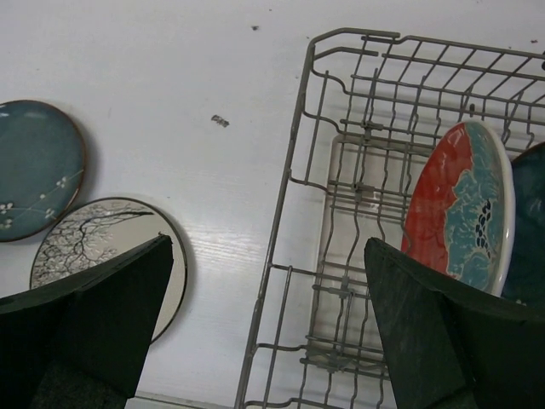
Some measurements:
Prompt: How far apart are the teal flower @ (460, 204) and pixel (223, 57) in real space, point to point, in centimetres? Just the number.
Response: 41.0

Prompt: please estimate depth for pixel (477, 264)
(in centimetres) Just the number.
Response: 25.0

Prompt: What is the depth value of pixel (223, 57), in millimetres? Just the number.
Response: 527

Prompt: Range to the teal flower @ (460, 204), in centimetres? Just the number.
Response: 30.1

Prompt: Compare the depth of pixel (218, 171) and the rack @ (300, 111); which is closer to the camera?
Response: rack @ (300, 111)

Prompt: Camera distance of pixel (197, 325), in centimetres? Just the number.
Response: 44.4

